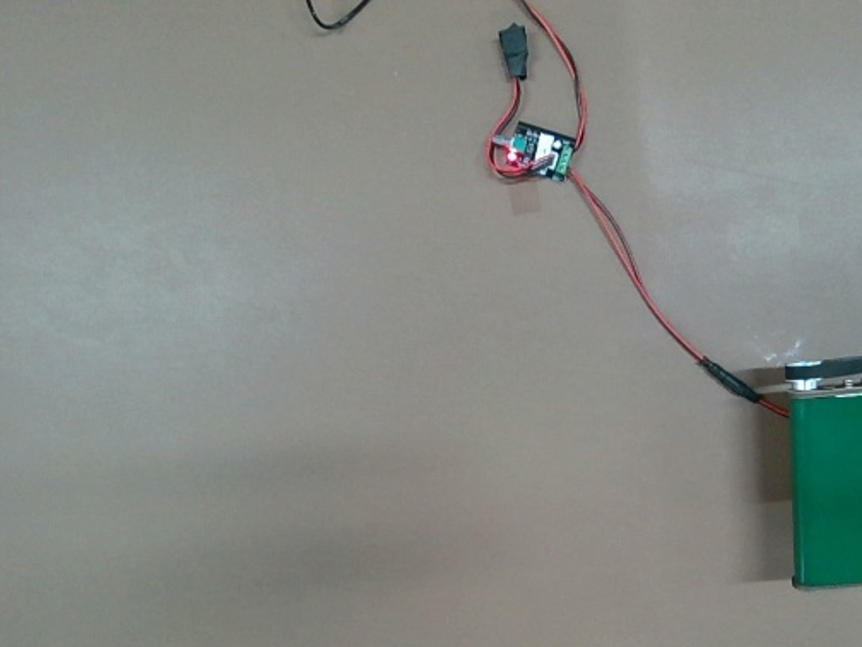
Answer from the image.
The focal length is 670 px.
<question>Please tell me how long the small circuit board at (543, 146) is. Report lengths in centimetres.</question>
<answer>Approx. 5.0 centimetres</answer>
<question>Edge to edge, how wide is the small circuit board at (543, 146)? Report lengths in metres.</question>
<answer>Approx. 0.034 metres</answer>
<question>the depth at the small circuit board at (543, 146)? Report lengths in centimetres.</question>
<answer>Approx. 52.7 centimetres</answer>
